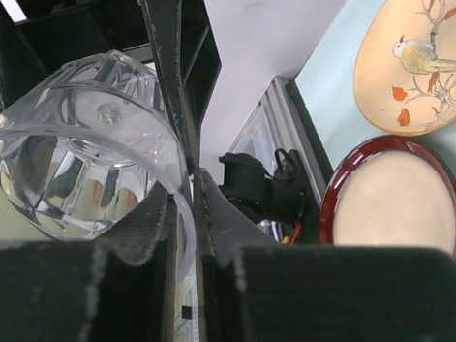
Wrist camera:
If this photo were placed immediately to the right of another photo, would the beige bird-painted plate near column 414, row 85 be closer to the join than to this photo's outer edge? no
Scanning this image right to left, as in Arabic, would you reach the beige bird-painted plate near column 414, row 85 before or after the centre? before
